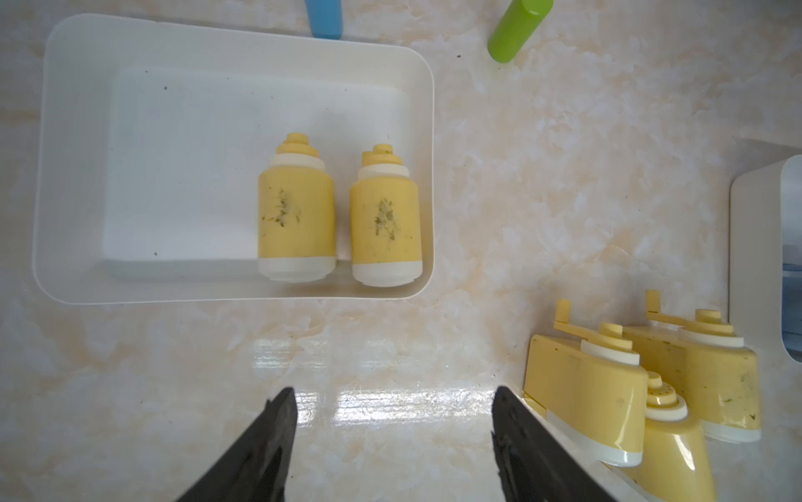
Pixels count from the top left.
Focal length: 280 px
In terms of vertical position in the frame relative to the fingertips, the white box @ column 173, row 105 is further up.
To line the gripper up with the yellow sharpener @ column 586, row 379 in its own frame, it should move 134 mm to the right and 81 mm down.
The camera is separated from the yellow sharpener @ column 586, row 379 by 198 mm.
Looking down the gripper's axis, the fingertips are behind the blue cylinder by 229 mm.
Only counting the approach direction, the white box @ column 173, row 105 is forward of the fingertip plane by 196 mm.
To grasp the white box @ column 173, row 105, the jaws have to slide left.
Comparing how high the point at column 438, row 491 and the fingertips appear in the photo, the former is lower.
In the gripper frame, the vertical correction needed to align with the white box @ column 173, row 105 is 79 mm up.
